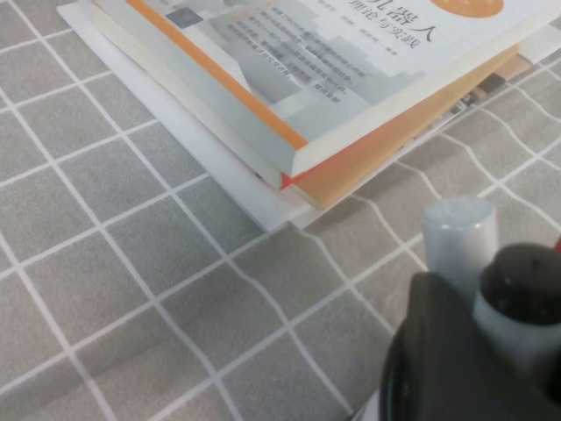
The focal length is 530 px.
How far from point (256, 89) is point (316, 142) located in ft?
0.140

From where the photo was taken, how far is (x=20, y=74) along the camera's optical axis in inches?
12.24

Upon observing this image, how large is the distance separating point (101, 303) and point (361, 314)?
0.378ft

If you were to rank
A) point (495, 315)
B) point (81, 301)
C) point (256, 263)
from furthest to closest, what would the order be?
1. point (256, 263)
2. point (81, 301)
3. point (495, 315)

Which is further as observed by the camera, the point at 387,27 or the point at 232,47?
the point at 387,27

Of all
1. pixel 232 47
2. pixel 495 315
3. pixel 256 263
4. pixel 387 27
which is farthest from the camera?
pixel 387 27

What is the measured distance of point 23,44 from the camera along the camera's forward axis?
0.328 m

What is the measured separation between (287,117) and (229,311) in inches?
3.75

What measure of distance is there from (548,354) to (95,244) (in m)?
0.204

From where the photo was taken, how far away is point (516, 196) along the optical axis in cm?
29.7

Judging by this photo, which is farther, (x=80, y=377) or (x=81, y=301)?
(x=81, y=301)

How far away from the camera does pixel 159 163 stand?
0.282 metres

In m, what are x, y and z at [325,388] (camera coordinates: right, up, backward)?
(0.021, -0.070, -0.218)

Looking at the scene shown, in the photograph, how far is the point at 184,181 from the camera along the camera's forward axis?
277mm

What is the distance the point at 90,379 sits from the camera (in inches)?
8.25

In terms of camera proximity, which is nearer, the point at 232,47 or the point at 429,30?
the point at 232,47

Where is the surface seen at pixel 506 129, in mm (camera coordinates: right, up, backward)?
(144, 54, -329)

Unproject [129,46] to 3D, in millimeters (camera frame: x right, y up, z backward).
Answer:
(-86, 101, -318)

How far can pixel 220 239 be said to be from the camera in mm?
257

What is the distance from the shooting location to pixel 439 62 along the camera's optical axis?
0.291m

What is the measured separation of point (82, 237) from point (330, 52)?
15.9 centimetres

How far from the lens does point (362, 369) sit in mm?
225

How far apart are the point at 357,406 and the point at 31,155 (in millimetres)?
202
